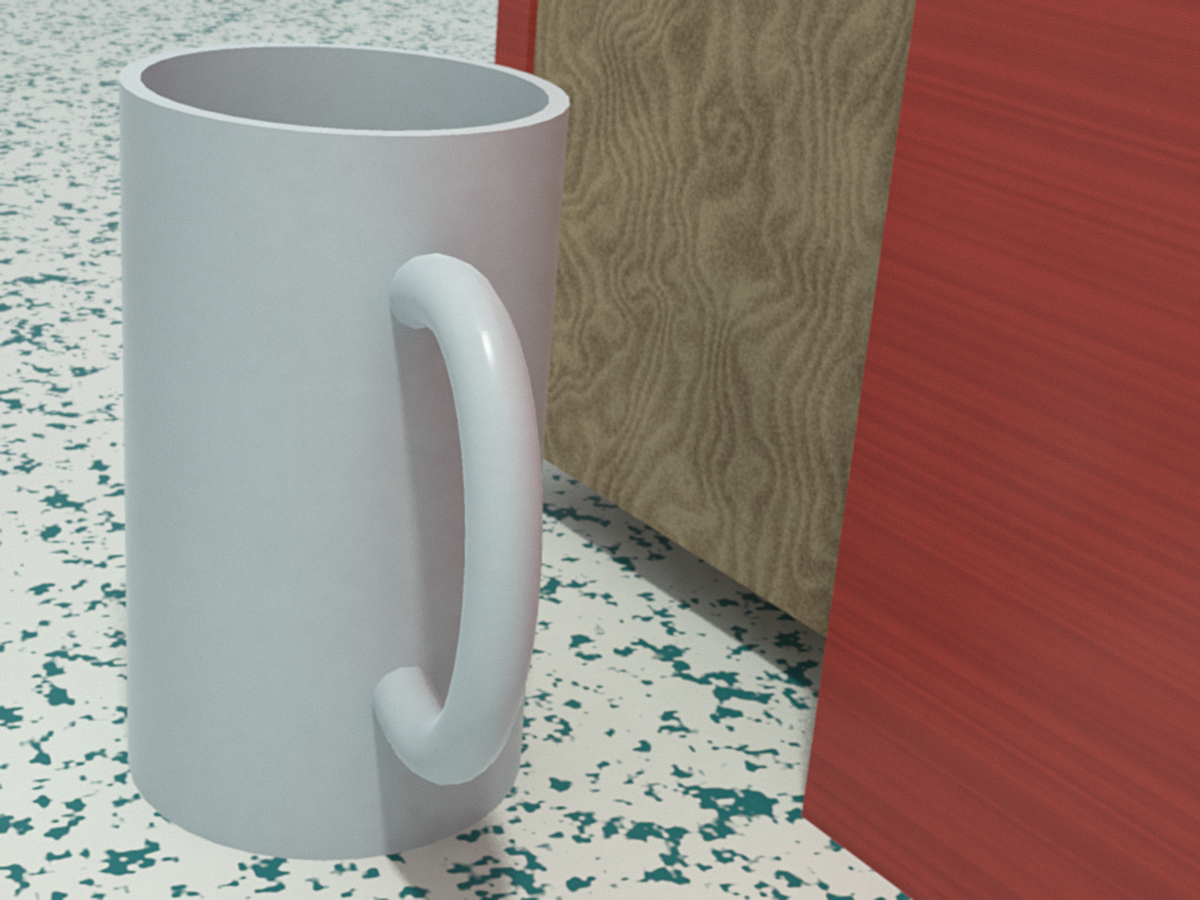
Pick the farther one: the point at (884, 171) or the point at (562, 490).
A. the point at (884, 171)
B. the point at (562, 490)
B
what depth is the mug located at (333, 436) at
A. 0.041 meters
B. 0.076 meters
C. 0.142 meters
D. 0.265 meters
D
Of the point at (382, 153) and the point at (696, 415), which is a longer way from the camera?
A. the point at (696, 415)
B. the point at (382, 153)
A
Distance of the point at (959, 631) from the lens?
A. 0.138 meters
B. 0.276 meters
B
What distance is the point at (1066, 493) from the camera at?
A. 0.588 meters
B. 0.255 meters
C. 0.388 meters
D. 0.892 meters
B
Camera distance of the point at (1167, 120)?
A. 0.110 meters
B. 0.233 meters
B
